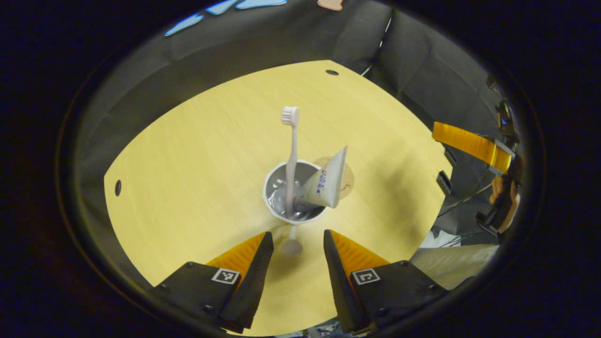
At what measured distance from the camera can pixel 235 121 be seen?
344 mm

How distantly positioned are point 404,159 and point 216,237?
1.682 feet

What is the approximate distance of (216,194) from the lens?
0.848 feet

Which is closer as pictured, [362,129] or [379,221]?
[379,221]

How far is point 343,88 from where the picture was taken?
0.474 meters

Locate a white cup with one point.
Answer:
(274, 206)

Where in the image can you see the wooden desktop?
(197, 155)

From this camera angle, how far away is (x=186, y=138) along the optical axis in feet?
1.003

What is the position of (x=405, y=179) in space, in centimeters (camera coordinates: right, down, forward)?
(28.6, 2.5, 33.0)

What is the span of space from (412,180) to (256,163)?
0.408m

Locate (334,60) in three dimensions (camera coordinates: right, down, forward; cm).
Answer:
(19.8, -73.4, 62.0)

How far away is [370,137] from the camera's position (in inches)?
14.67

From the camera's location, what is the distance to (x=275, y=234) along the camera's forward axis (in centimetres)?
24.2

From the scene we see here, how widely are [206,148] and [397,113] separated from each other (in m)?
0.657

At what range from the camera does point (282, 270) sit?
212 millimetres

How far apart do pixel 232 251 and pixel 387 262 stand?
125 mm

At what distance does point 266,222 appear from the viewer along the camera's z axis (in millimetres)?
249

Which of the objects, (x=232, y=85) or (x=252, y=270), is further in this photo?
(x=232, y=85)

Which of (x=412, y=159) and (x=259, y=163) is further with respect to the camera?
(x=412, y=159)

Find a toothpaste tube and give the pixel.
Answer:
[324, 180]

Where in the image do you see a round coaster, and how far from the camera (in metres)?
(348, 176), 0.309 metres

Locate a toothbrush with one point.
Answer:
[292,170]
